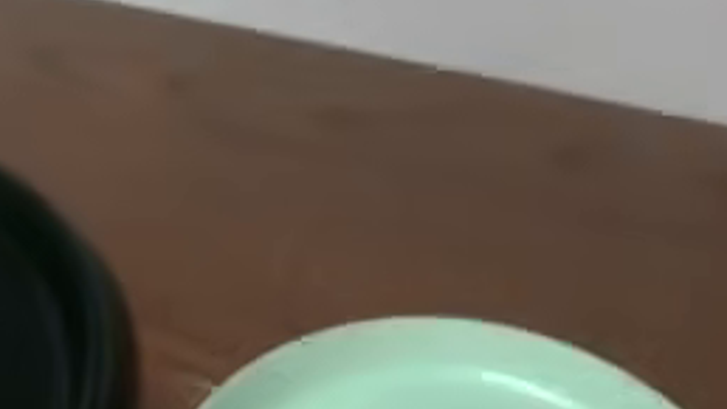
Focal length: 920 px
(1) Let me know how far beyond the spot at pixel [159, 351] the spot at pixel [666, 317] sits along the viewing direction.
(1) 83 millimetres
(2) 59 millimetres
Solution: (2) 59 millimetres
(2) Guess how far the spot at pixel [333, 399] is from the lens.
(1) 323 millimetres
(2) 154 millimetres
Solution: (1) 323 millimetres
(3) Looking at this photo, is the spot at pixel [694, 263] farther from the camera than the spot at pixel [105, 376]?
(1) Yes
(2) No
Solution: (1) Yes
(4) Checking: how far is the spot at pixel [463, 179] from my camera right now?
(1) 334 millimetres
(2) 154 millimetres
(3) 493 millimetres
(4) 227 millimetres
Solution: (3) 493 millimetres
